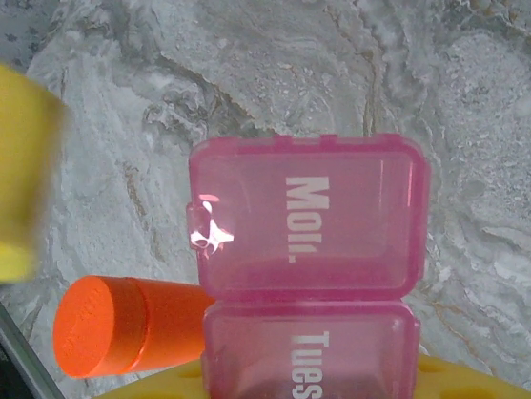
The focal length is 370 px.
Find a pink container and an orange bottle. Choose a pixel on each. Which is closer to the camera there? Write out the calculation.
Pink container: pixel (297, 367), depth: about 6.8 cm
Orange bottle: pixel (119, 325), depth: about 17.8 cm
Compare the depths: 6.8 < 17.8
Closer: pink container
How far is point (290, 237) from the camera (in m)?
0.063
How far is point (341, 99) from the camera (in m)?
0.270
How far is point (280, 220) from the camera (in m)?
0.062
